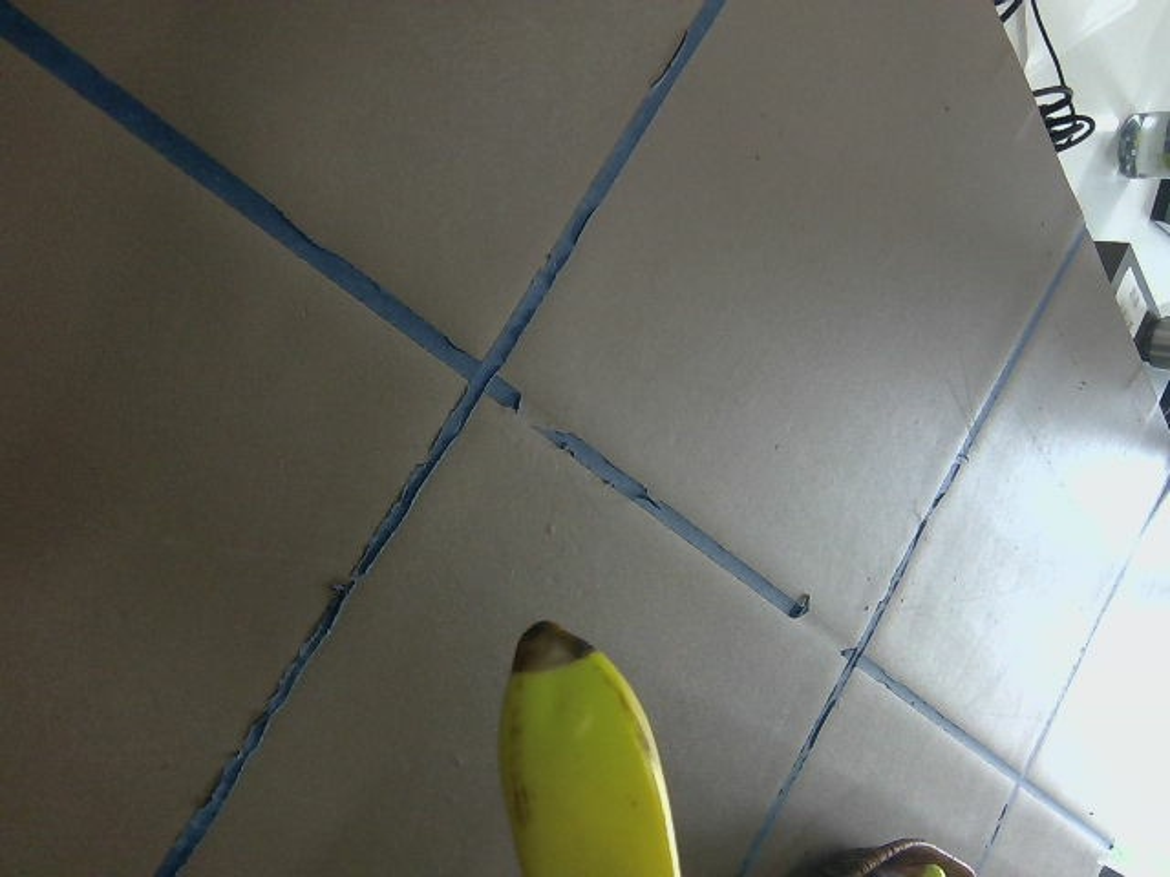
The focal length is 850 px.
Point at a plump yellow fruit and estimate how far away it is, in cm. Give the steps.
Location: (587, 803)
Endpoints: (501, 767), (653, 741)
Span in pixels = sqrt((653 - 501)^2 + (767 - 741)^2) = 154 px
Physical span: about 3.0 cm
Distance = focal length * physical span / span in pixels = 850 * 3.0 / 154 = 16.6 cm
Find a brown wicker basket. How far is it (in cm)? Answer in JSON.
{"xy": [900, 850], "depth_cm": 65.7}
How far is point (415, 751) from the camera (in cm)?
40.9
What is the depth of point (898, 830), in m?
0.733
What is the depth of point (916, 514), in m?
0.633
